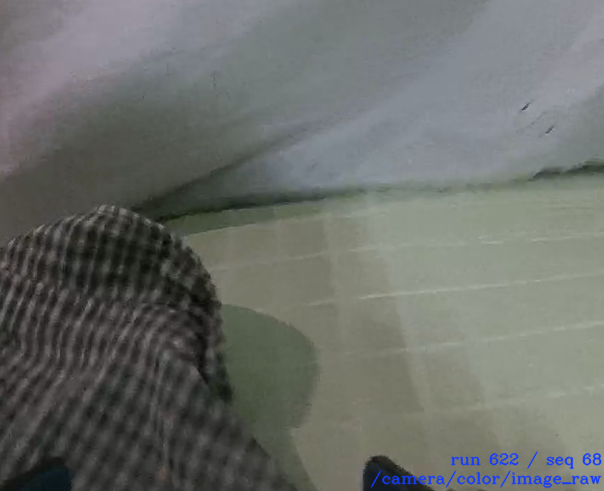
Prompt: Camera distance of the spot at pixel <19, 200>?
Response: 13.5 in

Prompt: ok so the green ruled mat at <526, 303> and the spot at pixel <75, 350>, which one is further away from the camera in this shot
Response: the green ruled mat at <526, 303>

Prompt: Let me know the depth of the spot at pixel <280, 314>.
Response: 12.9 in

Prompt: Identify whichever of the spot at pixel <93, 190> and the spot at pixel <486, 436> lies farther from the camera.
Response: the spot at pixel <93, 190>

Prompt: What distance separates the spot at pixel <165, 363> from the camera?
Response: 9.0 in

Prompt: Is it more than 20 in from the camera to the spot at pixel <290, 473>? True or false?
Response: false

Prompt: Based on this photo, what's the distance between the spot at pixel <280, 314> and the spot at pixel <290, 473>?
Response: 4.4 in

